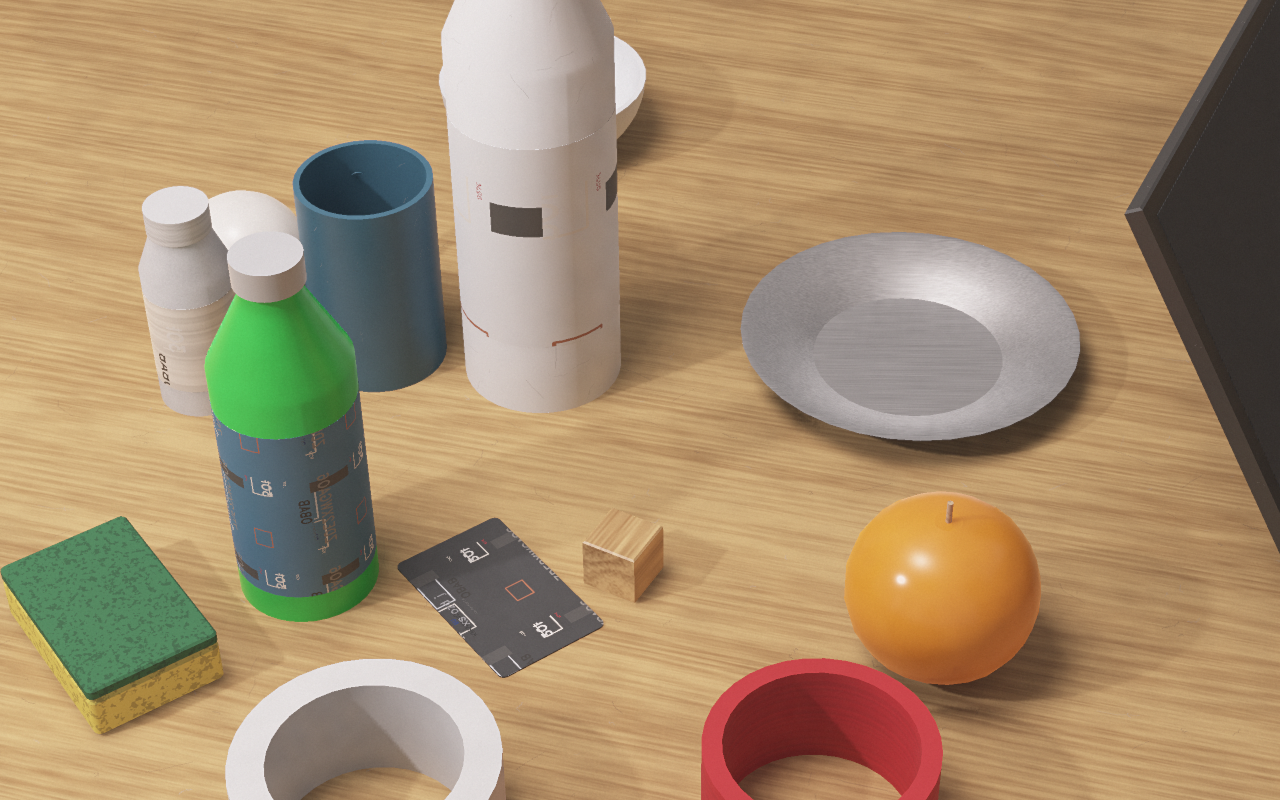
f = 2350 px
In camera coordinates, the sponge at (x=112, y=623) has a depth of 0.98 m.
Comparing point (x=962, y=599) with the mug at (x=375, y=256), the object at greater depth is the mug at (x=375, y=256).
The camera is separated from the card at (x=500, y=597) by 1.02 m.
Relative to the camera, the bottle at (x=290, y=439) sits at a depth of 0.95 m.
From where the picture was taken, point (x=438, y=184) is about 1.27 m away.
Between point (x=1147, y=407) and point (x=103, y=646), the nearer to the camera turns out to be point (x=103, y=646).
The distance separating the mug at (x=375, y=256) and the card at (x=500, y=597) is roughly 0.17 m.
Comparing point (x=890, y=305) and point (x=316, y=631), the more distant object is point (x=890, y=305).
